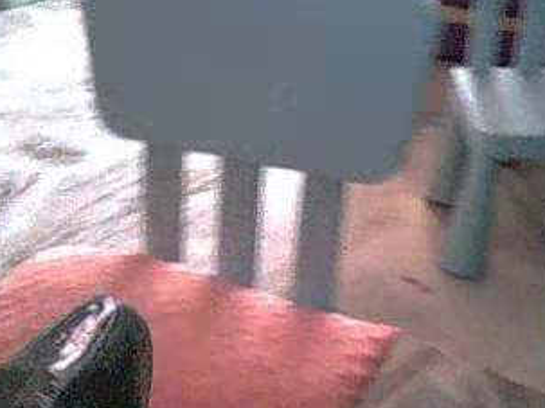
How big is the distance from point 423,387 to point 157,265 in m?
0.53

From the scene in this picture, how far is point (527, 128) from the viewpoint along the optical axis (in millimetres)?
1215

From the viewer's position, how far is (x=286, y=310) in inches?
28.32

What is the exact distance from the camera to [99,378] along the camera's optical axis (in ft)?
0.27

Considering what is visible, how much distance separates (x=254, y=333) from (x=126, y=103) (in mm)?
289

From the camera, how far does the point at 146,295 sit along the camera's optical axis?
0.72 m

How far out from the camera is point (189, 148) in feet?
2.58

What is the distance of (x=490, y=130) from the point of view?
47.53 inches

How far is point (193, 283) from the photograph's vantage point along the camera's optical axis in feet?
2.46

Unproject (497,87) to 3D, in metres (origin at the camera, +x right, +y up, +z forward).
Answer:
(0.419, 0.217, 1.362)

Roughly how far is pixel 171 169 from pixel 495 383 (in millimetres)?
627

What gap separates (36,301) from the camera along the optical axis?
73.6 centimetres

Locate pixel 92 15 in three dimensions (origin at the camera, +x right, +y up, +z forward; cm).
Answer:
(-18.0, 18.9, 77.6)

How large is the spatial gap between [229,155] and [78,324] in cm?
68.4

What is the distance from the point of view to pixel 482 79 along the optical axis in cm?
138.7

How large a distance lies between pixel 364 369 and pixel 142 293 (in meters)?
0.23

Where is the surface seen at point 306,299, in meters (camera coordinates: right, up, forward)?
(0.037, -0.102, 0.782)
